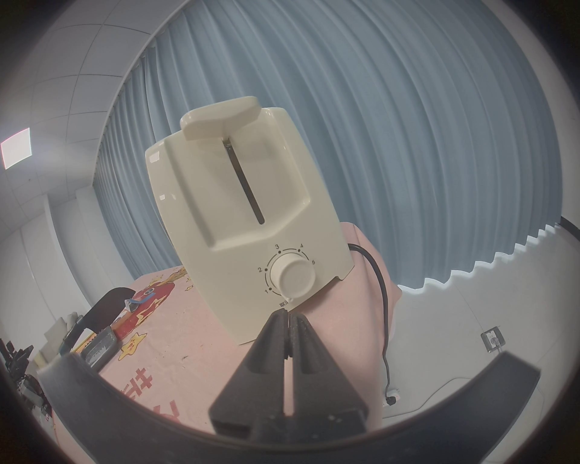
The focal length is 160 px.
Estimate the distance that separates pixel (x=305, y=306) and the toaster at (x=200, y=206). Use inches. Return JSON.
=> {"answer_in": 4.2}
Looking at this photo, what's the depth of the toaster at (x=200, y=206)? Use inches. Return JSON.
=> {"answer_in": 3.4}
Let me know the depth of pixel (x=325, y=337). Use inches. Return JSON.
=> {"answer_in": 3.6}
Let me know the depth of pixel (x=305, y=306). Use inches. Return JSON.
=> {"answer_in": 4.8}
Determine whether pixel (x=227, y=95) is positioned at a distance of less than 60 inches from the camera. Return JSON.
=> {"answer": true}
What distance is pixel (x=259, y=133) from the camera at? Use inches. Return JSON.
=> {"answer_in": 3.9}
